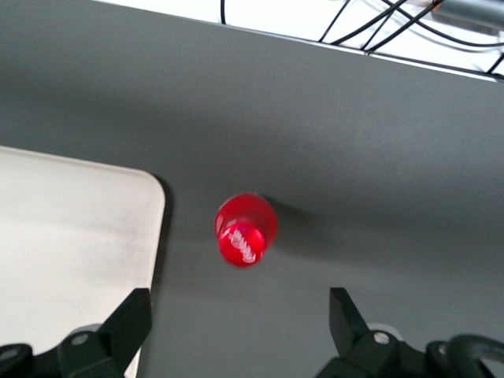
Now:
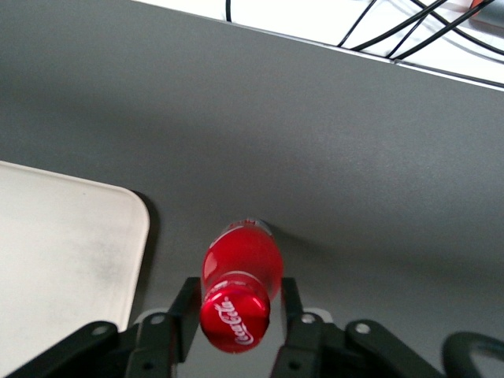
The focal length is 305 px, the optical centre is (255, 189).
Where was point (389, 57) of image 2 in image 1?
[363, 49]
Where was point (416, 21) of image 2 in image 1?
[386, 16]
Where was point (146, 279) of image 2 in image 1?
[164, 248]
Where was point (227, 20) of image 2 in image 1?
[223, 23]
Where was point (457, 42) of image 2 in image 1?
[421, 33]
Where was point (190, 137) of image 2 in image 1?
[196, 125]
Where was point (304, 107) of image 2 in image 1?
[291, 96]
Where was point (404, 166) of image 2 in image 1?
[379, 143]
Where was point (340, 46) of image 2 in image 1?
[321, 42]
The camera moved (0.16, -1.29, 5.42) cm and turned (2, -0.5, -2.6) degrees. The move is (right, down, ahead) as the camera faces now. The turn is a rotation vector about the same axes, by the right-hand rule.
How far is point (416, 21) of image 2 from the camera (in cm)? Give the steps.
In image 1: (386, 16)
Lens distortion: small
Corrected for the turn = (386, 16) rotated by (-2, 0.5, 2.6) degrees = (394, 35)
Parallax in x = 394 - 416 = -22 px
Pixels from centre = 394 - 255 = 139 px
Depth = (focal length * move right - pixels from centre * move ahead) / parallax = (305 * 0.16 - 139 * 5.42) / (-22) = (48.8 - 753.38) / (-22) = -704.58 / (-22) = 32.0 cm
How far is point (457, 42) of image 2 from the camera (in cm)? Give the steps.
In image 1: (421, 33)
Lens distortion: small
Corrected for the turn = (421, 33) rotated by (-2, 0.5, 2.6) degrees = (428, 53)
Parallax in x = 428 - 457 = -29 px
Pixels from centre = 428 - 255 = 173 px
Depth = (focal length * move right - pixels from centre * move ahead) / parallax = (305 * 0.16 - 173 * 5.42) / (-29) = (48.8 - 937.66) / (-29) = -888.86 / (-29) = 30.7 cm
